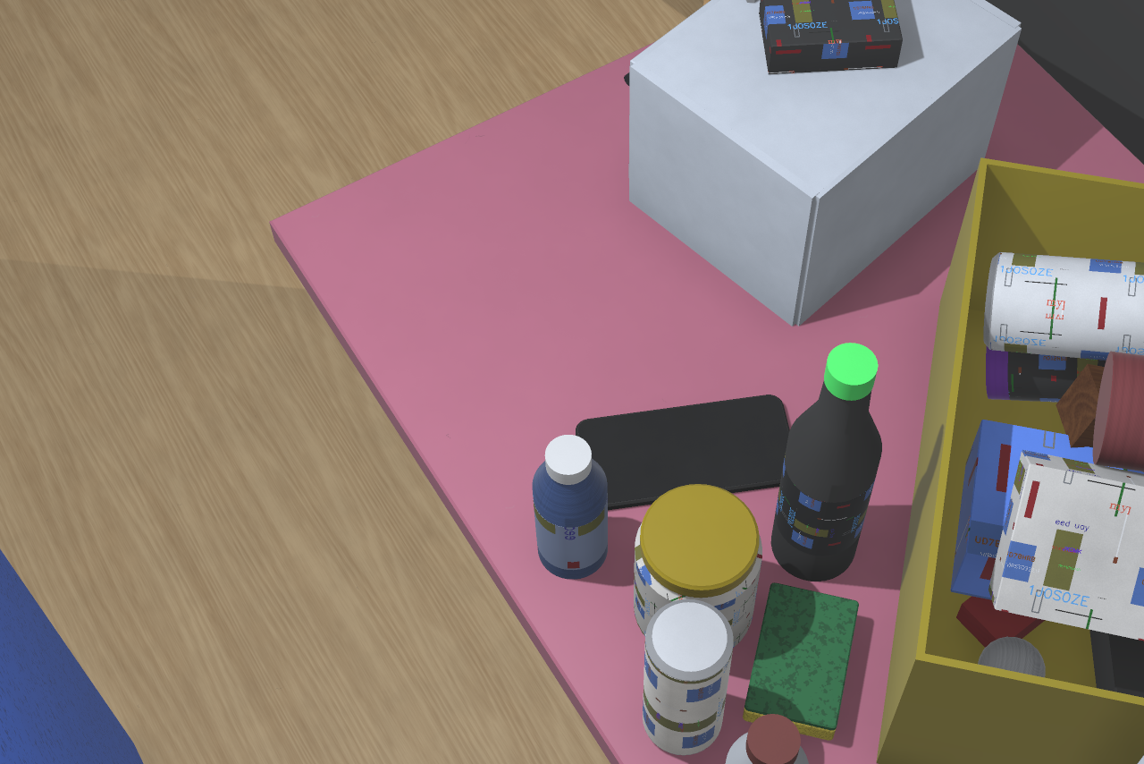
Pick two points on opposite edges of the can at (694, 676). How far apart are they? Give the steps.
Physical size ≈ 5.1 cm
Endpoints: (643, 675), (727, 678)
Apparent size = √((727 - 643)² + (678 - 675)²) = 84 px
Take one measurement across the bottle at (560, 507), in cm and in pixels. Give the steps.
Physical size ≈ 4.8 cm
Endpoints: (534, 507), (607, 507)
Apparent size = 607 - 534 = 73 px
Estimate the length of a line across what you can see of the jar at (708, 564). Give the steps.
Physical size ≈ 8.0 cm
Endpoints: (635, 554), (759, 571)
Apparent size = √((759 - 635)² + (571 - 554)²) = 125 px
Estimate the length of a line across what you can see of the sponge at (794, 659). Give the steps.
Physical size ≈ 6.0 cm
Endpoints: (756, 651), (846, 671)
Apparent size = √((846 - 756)² + (671 - 651)²) = 92 px
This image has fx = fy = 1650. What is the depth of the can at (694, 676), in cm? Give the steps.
Distance from the camera = focal length × physical size / apparent size = 1650 × 5.1 / 84 = 100.2 cm
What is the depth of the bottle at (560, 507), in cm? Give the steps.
Distance from the camera = focal length × physical size / apparent size = 1650 × 4.8 / 73 = 108.5 cm
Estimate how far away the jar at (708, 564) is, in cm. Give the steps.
Distance from the camera = focal length × physical size / apparent size = 1650 × 8.0 / 125 = 105.6 cm
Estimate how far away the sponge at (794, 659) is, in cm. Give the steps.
Distance from the camera = focal length × physical size / apparent size = 1650 × 6.0 / 92 = 107.6 cm
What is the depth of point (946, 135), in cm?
124.9
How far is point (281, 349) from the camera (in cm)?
219.3
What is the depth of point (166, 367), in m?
2.181
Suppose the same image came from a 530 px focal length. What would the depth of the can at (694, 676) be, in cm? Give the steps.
Distance from the camera = focal length × physical size / apparent size = 530 × 5.1 / 84 = 32.2 cm
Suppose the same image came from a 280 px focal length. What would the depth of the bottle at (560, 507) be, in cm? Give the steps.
Distance from the camera = focal length × physical size / apparent size = 280 × 4.8 / 73 = 18.4 cm
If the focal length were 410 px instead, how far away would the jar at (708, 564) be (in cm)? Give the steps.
Distance from the camera = focal length × physical size / apparent size = 410 × 8.0 / 125 = 26.2 cm
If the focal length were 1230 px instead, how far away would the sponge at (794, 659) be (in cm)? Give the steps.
Distance from the camera = focal length × physical size / apparent size = 1230 × 6.0 / 92 = 80.2 cm
